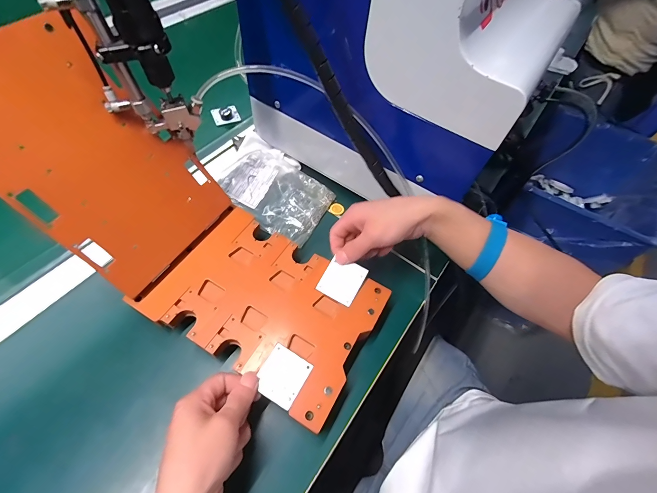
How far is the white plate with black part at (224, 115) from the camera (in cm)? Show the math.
Opposite edges: (212, 118), (238, 113)
Real size ≈ 4.7 cm
Size in pixels = √((238 - 212)² + (118 - 113)²) = 26 px
Focal length ≈ 310 px
Distance from the camera = focal length · real size / size in pixels = 310 · 4.7 / 26 = 56.0 cm
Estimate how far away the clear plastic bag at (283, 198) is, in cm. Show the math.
Opposite edges: (230, 166), (315, 229)
Real size ≈ 15.2 cm
Size in pixels = √((315 - 230)² + (229 - 166)²) = 106 px
Distance from the camera = focal length · real size / size in pixels = 310 · 15.2 / 106 = 44.5 cm
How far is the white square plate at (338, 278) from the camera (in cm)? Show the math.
Opposite edges: (356, 263), (335, 300)
Real size ≈ 4.9 cm
Size in pixels = √((356 - 335)² + (300 - 263)²) = 43 px
Distance from the camera = focal length · real size / size in pixels = 310 · 4.9 / 43 = 35.3 cm
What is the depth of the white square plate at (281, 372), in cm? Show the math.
Opposite edges: (297, 354), (267, 398)
Real size ≈ 5.2 cm
Size in pixels = √((297 - 267)² + (398 - 354)²) = 53 px
Distance from the camera = focal length · real size / size in pixels = 310 · 5.2 / 53 = 30.4 cm
